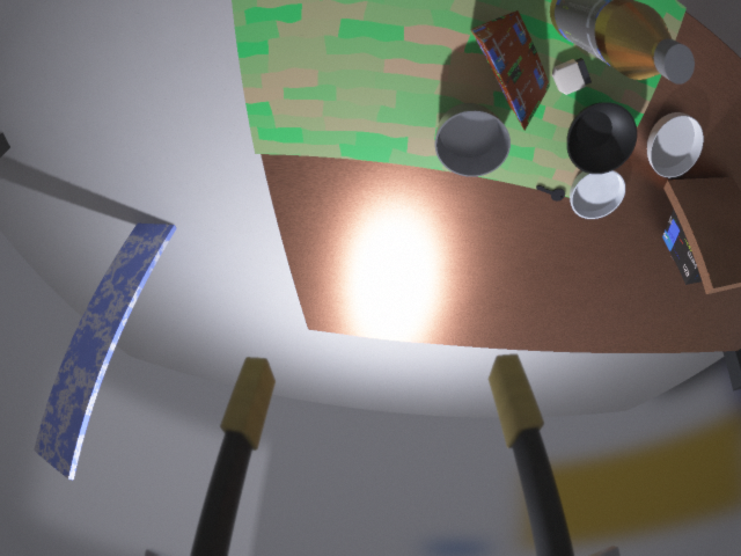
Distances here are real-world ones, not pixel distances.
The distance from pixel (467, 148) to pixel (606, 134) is 0.198m.
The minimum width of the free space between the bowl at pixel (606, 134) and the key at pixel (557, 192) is 0.061m.
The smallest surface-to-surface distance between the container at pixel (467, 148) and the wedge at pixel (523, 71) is 0.018m.
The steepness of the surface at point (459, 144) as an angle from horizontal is 0 deg.
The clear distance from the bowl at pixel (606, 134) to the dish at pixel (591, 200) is 0.012m.
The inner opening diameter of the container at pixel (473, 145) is 0.086m.
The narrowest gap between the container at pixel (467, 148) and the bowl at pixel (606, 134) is 0.075m.
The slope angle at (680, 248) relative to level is 90 deg.
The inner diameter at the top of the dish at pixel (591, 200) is 0.090m.
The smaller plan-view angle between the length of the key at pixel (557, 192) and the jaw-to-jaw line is 21 deg.
